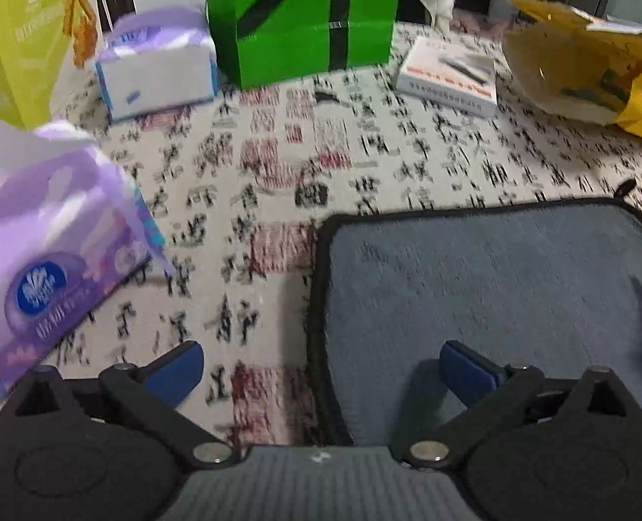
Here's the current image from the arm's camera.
the camera and the spot at <301, 221> less than 10 cm apart? Yes or no? Answer: No.
Find which of the spot at <86, 319> and the spot at <626, 125> lies farther from the camera. Answer: The spot at <626, 125>.
Camera distance of the spot at <545, 400> in cm? Answer: 8.2 cm.
Depth estimate for the spot at <330, 0>, please. Report lengths in cm. Answer: 28.2 cm.
Next: depth of the spot at <426, 235> minus depth of the spot at <361, 339>. Report lengths in cm. Answer: 4.4 cm.
What is the true 3D distance from the spot at <301, 221> to the spot at <426, 235> in cm? Answer: 7.5 cm.
